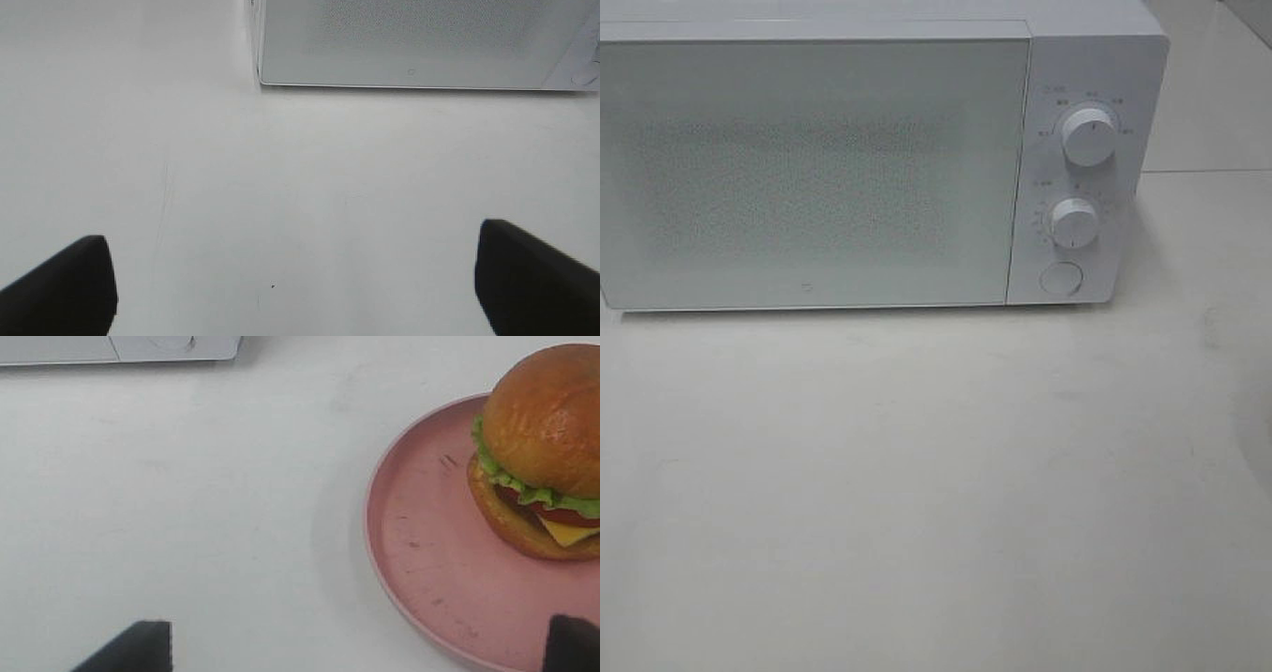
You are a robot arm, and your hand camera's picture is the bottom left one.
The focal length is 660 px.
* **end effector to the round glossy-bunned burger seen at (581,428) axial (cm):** 22
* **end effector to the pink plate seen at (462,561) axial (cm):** 25
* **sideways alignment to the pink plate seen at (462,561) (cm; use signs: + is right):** 7
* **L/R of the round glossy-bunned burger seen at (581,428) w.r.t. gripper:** right
